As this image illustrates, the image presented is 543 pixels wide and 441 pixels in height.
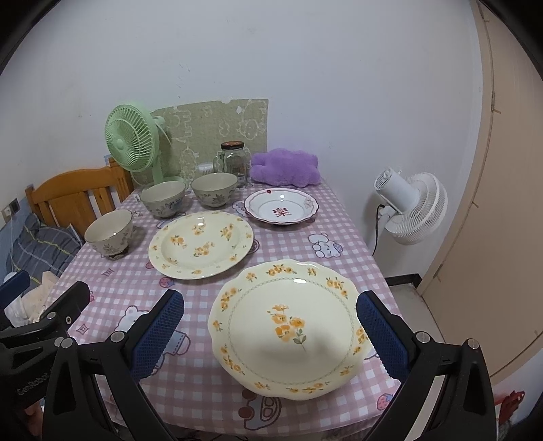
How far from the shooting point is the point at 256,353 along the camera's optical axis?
0.233 meters

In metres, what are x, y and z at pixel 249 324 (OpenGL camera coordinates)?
(-0.028, -0.129, -0.273)

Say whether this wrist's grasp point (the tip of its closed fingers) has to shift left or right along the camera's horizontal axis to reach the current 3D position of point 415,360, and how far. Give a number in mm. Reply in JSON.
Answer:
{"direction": "right", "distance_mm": 53}

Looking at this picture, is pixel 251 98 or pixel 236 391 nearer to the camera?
pixel 236 391

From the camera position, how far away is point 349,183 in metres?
0.778

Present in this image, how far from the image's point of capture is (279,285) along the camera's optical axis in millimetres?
321

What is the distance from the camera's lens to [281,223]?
1.440ft

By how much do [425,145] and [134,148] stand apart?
3.555 feet

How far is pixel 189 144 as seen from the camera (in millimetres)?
662

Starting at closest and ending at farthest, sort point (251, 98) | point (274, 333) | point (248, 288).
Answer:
1. point (274, 333)
2. point (248, 288)
3. point (251, 98)

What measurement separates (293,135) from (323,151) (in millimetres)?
125

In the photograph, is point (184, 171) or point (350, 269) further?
point (184, 171)

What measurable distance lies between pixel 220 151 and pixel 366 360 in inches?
28.43

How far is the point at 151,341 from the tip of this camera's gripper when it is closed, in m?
0.079

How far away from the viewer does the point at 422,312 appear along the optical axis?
3.320ft

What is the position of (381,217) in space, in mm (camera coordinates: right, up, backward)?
(408, 56, -682)

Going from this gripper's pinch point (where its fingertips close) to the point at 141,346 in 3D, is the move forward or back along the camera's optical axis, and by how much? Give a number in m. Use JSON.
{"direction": "back", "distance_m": 0.068}

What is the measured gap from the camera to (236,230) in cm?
41.6

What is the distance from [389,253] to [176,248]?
108.1cm

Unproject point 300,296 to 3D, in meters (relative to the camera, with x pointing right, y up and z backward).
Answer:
(0.047, -0.098, -0.311)

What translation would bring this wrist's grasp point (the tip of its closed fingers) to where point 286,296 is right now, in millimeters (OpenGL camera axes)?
(25, -61, -182)

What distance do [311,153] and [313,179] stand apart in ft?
0.424

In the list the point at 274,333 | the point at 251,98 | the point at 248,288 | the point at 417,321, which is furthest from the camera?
the point at 417,321

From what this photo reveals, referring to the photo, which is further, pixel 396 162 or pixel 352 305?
pixel 396 162

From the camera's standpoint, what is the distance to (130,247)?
404 millimetres

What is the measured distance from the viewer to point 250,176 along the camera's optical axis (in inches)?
26.03

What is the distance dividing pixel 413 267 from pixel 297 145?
3.600ft
